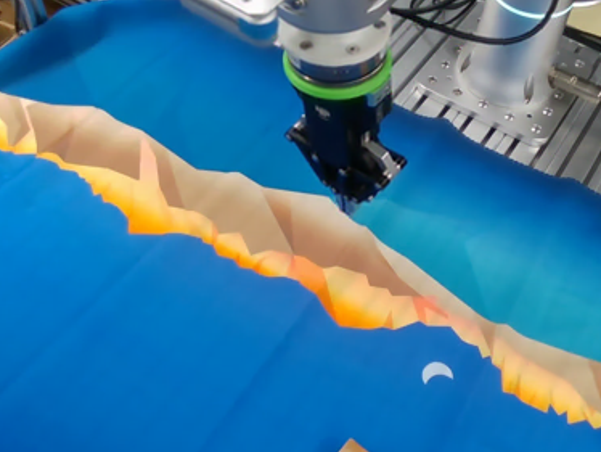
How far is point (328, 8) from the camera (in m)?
0.507
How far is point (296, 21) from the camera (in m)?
0.523
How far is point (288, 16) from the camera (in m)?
0.524
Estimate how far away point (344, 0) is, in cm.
50.4
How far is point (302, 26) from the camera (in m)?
0.524
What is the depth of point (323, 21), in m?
0.516
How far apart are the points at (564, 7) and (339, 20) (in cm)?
59.7
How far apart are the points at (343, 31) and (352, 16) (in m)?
0.013
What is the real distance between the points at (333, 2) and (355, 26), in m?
0.027
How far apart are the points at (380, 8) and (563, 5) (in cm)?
56.6
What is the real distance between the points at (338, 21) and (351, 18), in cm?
0.9
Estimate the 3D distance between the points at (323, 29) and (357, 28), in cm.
2.4
